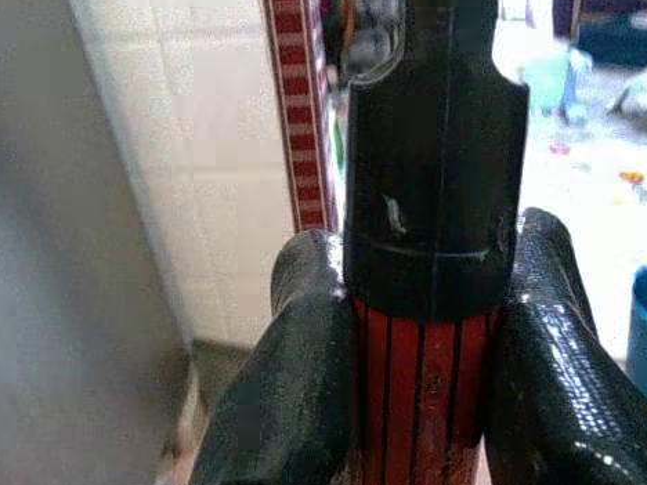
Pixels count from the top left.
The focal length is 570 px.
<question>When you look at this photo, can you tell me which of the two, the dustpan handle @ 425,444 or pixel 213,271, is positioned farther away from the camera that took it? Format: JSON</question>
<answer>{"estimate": "pixel 213,271"}</answer>
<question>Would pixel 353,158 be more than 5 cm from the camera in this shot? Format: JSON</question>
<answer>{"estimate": true}</answer>
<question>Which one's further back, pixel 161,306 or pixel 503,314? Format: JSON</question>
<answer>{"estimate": "pixel 161,306"}</answer>
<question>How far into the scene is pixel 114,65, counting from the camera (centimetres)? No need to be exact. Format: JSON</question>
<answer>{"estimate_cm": 95}</answer>
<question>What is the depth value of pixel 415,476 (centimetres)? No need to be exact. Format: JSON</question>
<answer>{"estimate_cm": 8}</answer>
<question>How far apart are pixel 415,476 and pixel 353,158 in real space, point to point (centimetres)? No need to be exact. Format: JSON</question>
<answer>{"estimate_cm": 5}</answer>
